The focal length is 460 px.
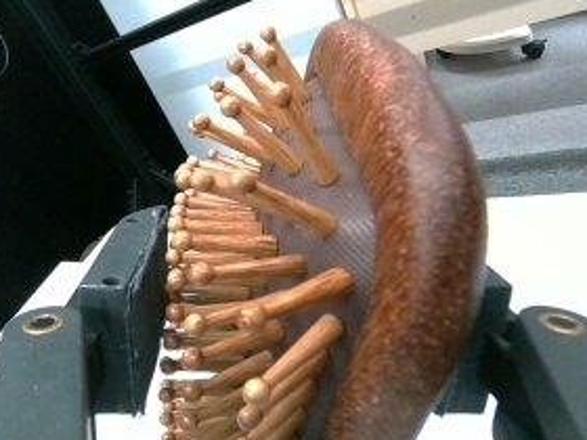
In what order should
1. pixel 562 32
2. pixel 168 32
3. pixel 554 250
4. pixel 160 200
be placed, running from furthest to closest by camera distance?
pixel 562 32, pixel 160 200, pixel 168 32, pixel 554 250

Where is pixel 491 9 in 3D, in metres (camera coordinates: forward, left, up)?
(1.163, -0.473, 0.510)

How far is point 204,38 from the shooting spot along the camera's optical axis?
55.55 inches

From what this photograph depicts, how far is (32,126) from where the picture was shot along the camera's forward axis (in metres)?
1.286

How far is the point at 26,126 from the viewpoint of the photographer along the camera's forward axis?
1271mm

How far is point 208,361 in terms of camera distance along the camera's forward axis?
0.286 ft

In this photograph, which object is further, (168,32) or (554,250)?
(168,32)

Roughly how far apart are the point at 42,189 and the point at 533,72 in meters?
1.621

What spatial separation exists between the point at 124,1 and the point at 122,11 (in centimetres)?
3.7

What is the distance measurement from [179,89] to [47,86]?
17.54 inches

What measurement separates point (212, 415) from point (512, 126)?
1512mm

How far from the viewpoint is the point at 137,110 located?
1364mm

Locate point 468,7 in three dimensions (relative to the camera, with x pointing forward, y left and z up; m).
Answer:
(1.170, -0.423, 0.522)

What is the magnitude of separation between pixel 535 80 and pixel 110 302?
1.726 metres

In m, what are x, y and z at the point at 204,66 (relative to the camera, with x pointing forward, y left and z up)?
(1.480, 0.297, 0.512)

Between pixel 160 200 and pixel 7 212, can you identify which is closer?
pixel 7 212

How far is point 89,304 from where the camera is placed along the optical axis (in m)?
0.075

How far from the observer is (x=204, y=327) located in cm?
8.6

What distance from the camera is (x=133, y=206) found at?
1.499 metres

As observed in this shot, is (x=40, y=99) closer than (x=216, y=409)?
No

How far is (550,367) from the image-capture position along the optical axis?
0.068 metres

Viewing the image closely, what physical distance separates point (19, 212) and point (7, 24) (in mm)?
545

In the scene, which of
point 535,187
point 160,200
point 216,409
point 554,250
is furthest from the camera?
point 160,200
